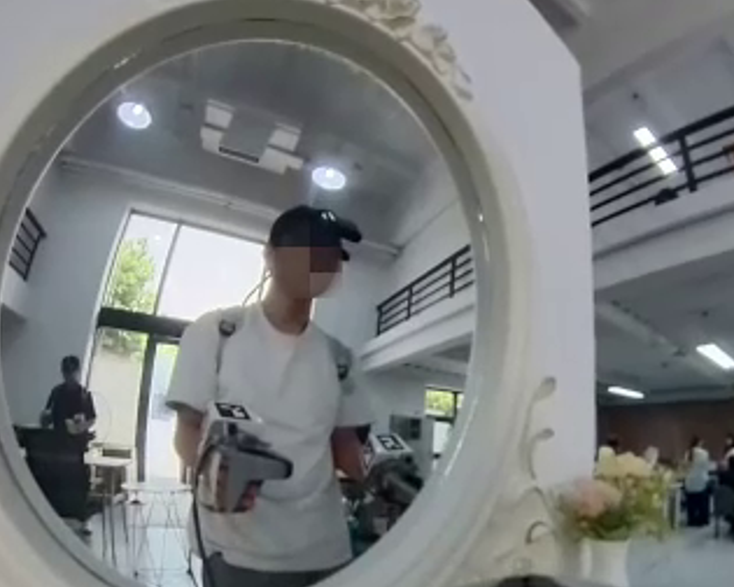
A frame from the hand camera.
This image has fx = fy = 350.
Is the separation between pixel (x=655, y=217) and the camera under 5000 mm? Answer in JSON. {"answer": true}
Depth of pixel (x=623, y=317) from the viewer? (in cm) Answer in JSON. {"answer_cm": 366}
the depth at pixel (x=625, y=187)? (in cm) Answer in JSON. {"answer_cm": 311}
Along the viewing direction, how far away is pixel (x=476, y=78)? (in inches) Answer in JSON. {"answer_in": 23}
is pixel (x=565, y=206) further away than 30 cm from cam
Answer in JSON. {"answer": true}
